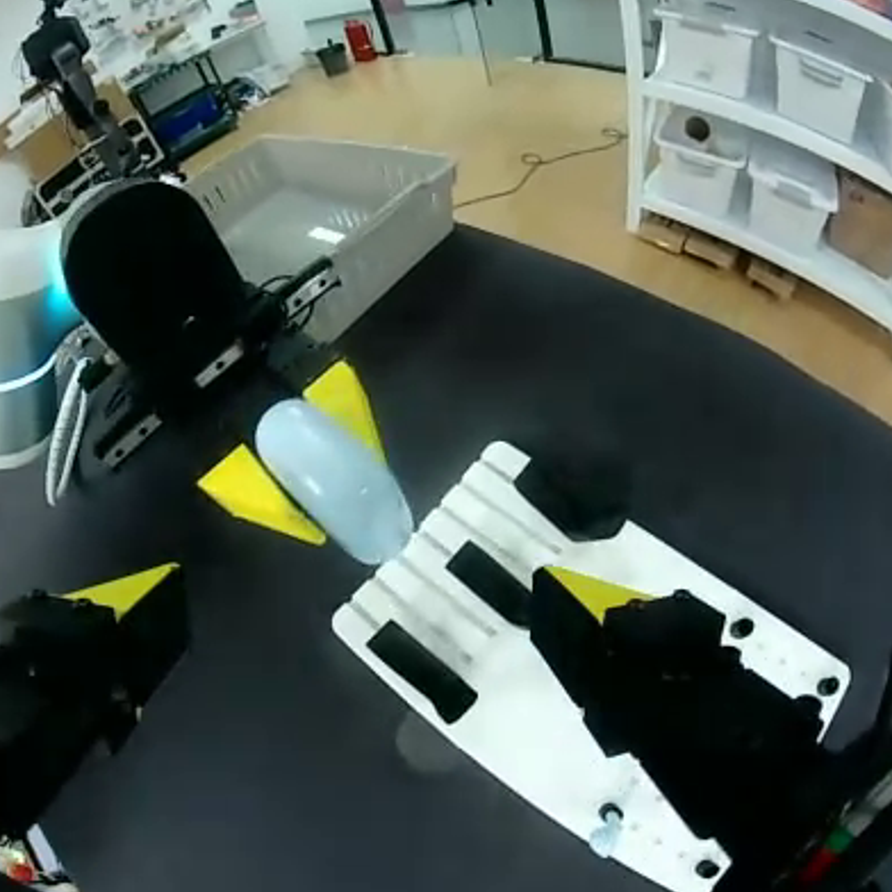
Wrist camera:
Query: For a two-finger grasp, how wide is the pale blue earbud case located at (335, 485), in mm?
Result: Something like 25 mm.
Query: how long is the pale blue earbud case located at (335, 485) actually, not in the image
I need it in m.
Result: around 0.055 m
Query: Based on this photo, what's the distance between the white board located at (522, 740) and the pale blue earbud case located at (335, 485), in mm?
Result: Around 190 mm.
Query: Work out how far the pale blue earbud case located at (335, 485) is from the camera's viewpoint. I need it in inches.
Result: Depth: 4.9 in.
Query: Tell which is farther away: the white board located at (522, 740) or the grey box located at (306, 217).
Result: It would be the grey box.
